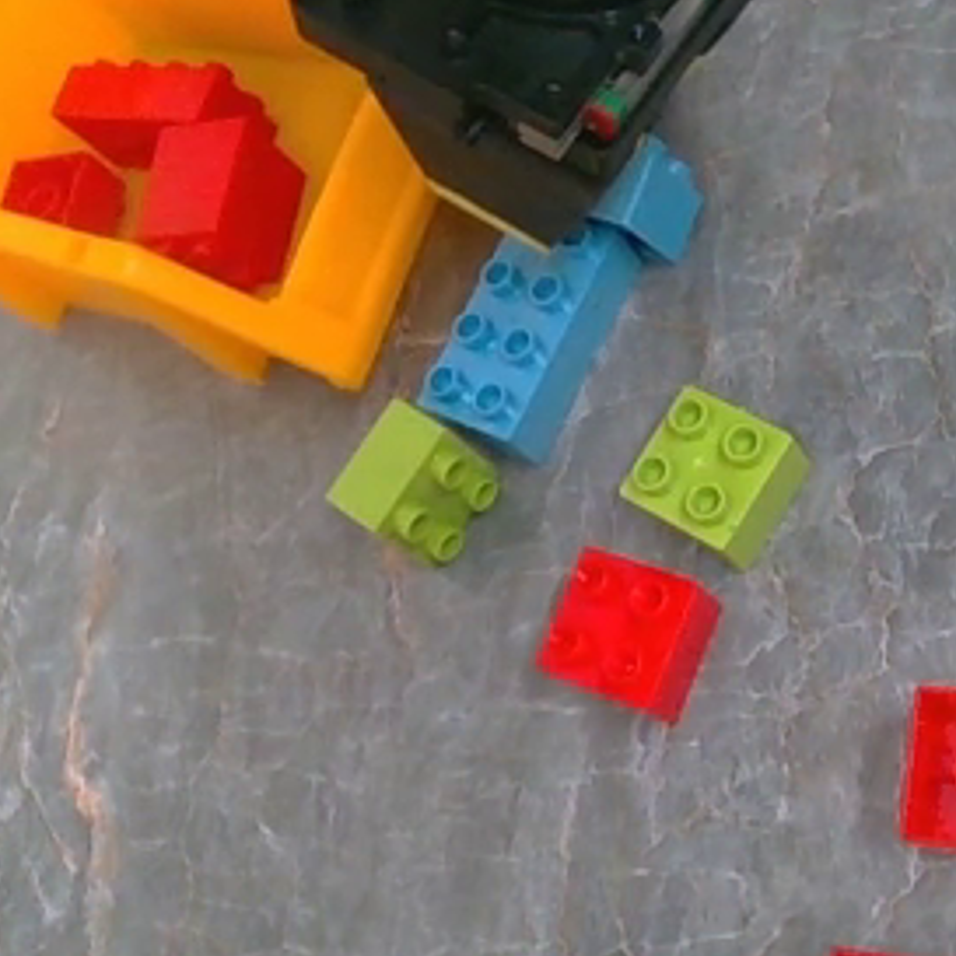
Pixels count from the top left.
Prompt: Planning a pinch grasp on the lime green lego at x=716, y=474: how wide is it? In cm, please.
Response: Looks like 3.6 centimeters.

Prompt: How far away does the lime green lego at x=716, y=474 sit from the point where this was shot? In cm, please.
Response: It's about 32.3 centimeters away.

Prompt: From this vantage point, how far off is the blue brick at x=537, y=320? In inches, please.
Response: It's roughly 13.9 inches from the lens.

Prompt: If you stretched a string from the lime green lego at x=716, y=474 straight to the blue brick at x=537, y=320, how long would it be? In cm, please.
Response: Best guess: 6.6 centimeters.

